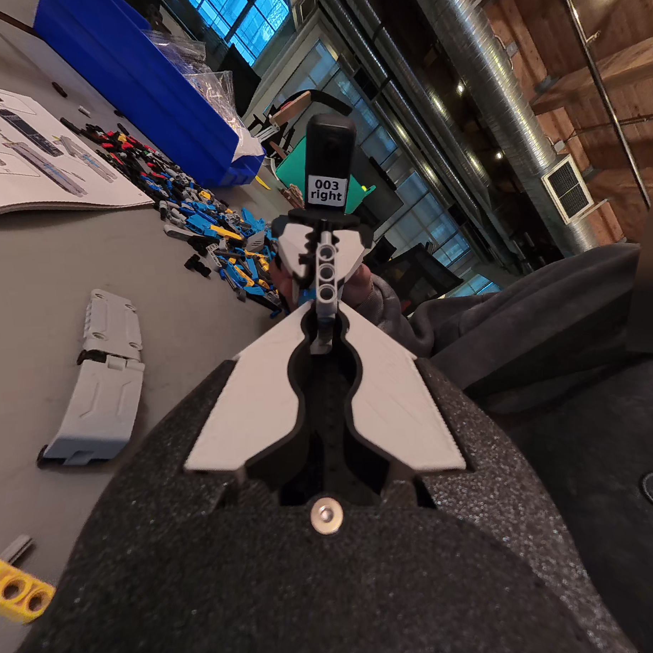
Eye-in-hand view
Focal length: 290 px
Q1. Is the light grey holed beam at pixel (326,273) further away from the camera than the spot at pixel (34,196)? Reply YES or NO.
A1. NO

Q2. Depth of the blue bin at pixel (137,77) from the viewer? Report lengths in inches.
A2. approximately 16.0 inches

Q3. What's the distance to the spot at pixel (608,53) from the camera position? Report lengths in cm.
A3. approximately 261.6 centimeters

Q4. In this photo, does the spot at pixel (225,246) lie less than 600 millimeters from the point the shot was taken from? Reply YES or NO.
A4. YES

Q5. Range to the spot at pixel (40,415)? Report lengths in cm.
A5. approximately 12.8 centimeters

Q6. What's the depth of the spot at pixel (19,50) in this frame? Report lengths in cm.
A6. approximately 32.7 centimeters

